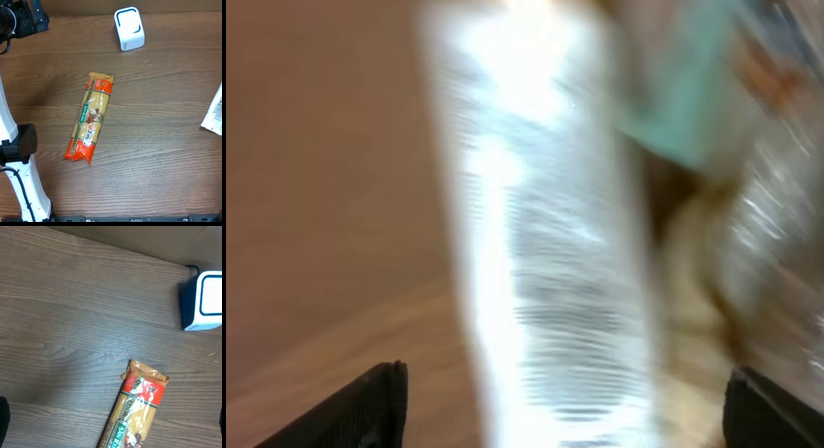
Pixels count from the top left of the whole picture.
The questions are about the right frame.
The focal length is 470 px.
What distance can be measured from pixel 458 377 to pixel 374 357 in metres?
0.045

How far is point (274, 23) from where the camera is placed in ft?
0.685

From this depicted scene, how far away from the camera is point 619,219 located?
18.6cm

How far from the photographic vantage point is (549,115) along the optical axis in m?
0.183

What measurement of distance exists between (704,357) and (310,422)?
0.534ft

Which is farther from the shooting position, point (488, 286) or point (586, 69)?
point (488, 286)

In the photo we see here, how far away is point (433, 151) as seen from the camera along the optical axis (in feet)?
0.664

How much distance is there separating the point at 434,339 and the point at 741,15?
0.187m

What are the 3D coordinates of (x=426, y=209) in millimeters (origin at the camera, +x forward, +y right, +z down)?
(211, -43, -6)

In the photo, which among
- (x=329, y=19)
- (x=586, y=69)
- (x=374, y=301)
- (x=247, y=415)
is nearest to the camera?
(x=586, y=69)

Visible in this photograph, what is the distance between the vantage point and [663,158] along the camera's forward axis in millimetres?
175

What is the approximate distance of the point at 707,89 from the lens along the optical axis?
0.164 metres

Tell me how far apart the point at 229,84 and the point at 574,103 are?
0.160 metres

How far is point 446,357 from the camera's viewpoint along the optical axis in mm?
228

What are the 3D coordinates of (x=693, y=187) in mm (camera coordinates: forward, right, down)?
(175, 64, -14)

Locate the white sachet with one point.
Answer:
(538, 249)

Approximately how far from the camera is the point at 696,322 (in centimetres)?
18.9

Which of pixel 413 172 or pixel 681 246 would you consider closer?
pixel 681 246
